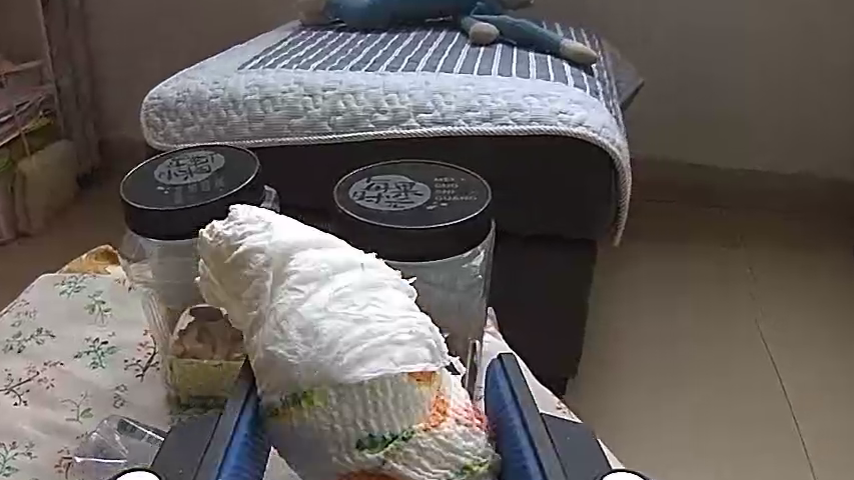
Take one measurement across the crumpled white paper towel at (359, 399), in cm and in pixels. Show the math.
True size ≈ 3.5 cm
Edge pixels: (271, 441), (452, 356)
Apparent size = √((452 − 271)² + (441 − 356)²) = 200 px
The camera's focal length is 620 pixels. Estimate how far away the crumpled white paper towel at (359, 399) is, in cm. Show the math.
Depth = focal length × true size / apparent size = 620 × 3.5 / 200 = 10.8 cm
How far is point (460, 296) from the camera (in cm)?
33.9
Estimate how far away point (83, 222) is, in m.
1.219
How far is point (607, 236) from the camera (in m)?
0.617
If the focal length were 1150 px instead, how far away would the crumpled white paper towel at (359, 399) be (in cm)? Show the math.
Depth = focal length × true size / apparent size = 1150 × 3.5 / 200 = 20.1 cm
